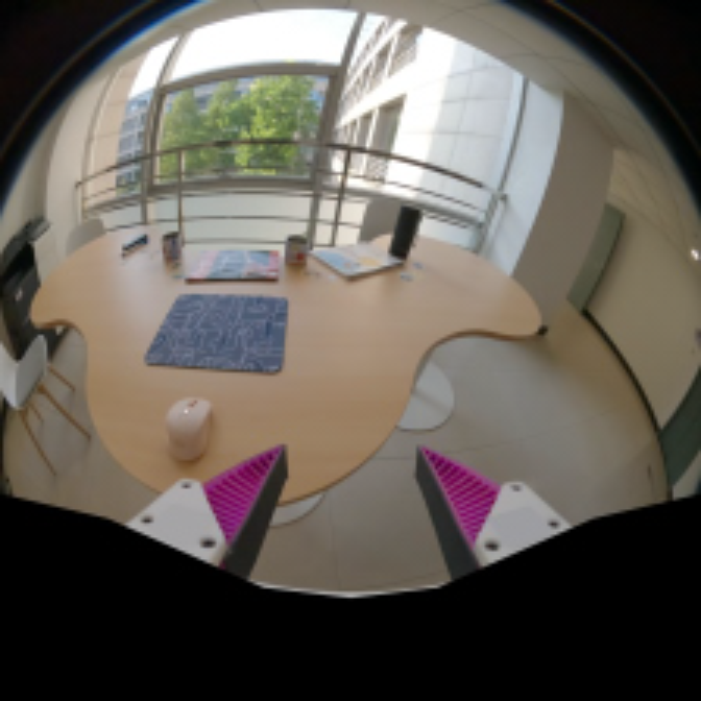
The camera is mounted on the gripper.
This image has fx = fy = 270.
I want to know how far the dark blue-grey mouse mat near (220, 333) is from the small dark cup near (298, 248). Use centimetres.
about 37.3 cm
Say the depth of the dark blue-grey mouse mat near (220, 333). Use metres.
about 0.541 m
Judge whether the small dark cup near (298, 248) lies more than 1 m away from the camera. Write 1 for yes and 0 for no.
0
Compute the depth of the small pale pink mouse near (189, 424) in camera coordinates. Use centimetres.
about 33.9 cm
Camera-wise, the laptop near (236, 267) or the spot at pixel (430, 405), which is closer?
the laptop near (236, 267)
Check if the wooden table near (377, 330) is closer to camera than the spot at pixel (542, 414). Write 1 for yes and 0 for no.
1
